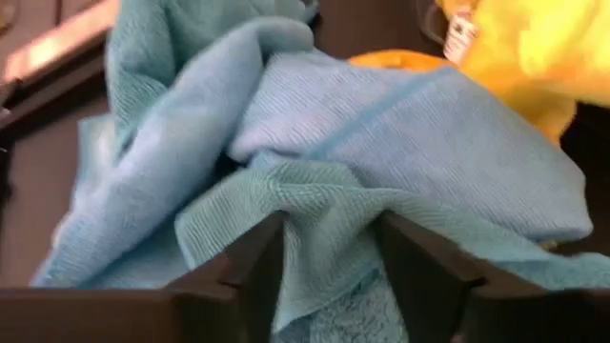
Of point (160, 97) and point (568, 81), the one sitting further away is point (160, 97).
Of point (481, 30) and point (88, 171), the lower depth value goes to point (481, 30).
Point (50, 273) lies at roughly 133 mm from the camera.
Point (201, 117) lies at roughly 156 mm from the camera.
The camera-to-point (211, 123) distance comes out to 157 mm.
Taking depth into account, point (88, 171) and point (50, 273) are 204 mm apart.
